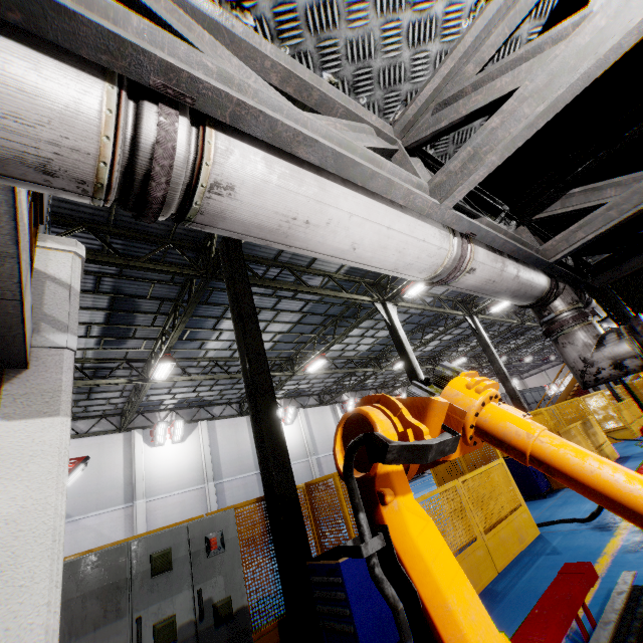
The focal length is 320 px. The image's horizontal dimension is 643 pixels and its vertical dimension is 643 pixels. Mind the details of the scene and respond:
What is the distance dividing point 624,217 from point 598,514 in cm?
644

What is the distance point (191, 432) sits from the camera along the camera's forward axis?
2111 cm

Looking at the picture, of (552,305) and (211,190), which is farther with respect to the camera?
(552,305)

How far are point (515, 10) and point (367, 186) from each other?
1226mm

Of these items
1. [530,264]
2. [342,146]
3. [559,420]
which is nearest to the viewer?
[342,146]

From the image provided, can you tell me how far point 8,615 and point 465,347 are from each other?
30.9 meters

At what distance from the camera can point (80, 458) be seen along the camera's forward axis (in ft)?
34.6

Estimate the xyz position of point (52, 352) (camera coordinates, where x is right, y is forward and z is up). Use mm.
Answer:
(-2601, 3111, -297)

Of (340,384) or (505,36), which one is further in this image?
(340,384)

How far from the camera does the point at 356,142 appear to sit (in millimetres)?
1641

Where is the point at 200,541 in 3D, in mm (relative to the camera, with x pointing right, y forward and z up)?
(-1642, 4359, -2977)

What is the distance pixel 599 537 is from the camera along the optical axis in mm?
5598

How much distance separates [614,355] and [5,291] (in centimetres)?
534

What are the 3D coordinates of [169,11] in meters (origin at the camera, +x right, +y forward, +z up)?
(-0.60, 1.26, 1.21)

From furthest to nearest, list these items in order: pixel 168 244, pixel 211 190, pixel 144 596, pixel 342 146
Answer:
pixel 168 244
pixel 144 596
pixel 342 146
pixel 211 190

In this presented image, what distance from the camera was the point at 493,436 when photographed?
47.8 inches

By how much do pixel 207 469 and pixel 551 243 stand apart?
72.2 ft

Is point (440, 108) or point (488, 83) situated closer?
point (488, 83)

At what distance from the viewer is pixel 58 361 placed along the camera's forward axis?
3.10 metres

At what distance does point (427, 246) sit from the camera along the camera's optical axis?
2.10 meters

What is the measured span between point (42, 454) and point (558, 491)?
12132 millimetres

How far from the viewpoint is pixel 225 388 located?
20.9 m

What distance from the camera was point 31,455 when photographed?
266 cm
